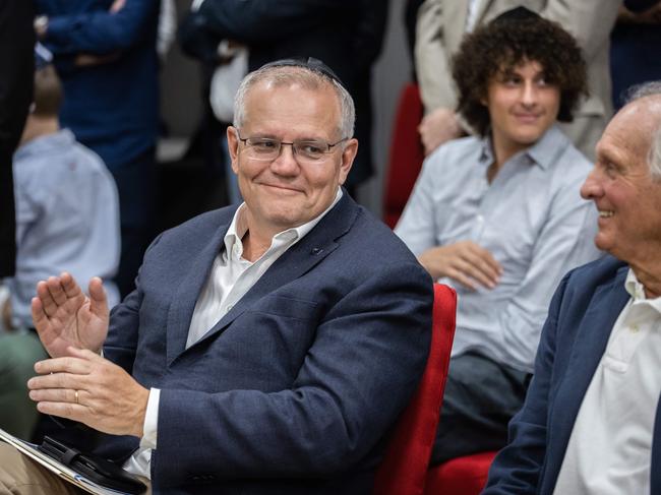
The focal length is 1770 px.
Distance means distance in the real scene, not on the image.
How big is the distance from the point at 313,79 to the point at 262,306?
1.55 ft

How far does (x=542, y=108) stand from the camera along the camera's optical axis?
178 inches

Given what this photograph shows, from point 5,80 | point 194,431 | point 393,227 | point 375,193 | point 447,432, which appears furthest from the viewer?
point 375,193

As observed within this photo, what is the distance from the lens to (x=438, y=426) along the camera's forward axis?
4.14 meters

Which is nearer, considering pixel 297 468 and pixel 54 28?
pixel 297 468

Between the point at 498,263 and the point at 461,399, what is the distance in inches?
15.6

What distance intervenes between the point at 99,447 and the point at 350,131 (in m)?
0.80

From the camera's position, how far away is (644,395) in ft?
9.89

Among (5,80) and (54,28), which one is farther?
(54,28)

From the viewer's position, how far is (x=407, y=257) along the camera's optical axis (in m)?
3.27

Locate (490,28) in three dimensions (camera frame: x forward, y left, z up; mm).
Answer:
(4719, -427, 583)

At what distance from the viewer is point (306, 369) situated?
3.14m

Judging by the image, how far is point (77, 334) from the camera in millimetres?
3538

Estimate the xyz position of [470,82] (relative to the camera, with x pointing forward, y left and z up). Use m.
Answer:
(4.80, -0.38, 0.45)

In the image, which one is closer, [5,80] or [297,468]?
[297,468]

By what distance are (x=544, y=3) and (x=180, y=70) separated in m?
4.15

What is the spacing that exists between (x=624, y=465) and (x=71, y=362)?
0.96 meters

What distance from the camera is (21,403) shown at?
4.64 meters

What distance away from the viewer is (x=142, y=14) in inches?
270

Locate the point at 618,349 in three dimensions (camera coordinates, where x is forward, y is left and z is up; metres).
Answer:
(3.10, -0.51, -0.18)

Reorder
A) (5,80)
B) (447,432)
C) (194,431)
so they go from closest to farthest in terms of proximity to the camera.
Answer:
1. (194,431)
2. (447,432)
3. (5,80)

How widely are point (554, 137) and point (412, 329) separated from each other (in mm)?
1485

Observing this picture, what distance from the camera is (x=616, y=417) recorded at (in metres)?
3.06
